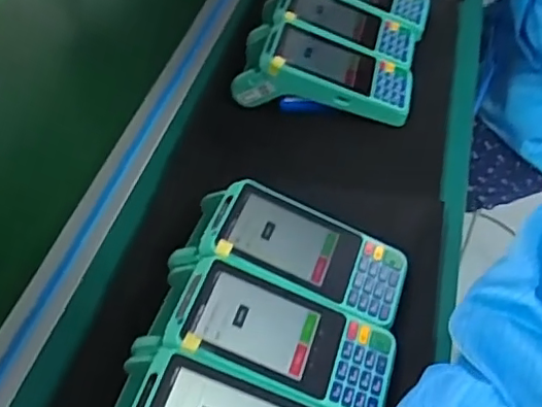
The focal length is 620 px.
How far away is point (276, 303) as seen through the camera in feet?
1.366

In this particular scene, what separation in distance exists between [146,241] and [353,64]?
26.6cm

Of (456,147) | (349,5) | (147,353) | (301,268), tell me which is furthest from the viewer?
(349,5)

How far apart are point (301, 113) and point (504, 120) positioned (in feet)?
1.265

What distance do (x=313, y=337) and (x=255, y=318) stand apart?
0.135ft

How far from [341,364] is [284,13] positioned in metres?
0.364

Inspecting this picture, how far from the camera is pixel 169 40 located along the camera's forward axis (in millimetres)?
1267

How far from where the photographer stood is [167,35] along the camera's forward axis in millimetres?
1252

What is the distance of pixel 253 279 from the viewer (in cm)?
42.3

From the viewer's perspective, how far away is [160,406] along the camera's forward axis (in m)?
0.353

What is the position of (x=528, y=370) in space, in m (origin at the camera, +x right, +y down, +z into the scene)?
(0.154, 0.101, 0.367)

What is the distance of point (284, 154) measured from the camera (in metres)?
0.681

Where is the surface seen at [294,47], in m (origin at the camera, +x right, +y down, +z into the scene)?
(0.021, -0.146, 0.597)

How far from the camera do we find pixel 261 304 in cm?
41.3

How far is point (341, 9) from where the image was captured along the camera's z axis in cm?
64.9

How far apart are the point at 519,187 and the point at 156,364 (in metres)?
0.711

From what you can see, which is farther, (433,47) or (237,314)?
(433,47)

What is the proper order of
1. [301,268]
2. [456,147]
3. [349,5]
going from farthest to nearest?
1. [349,5]
2. [456,147]
3. [301,268]

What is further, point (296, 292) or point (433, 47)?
point (433, 47)

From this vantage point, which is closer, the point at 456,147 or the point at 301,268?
the point at 301,268

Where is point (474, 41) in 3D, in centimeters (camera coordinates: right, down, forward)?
(22.1, -17.4, 69.2)

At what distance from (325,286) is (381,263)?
0.051m

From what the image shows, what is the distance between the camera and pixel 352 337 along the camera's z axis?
0.414 meters
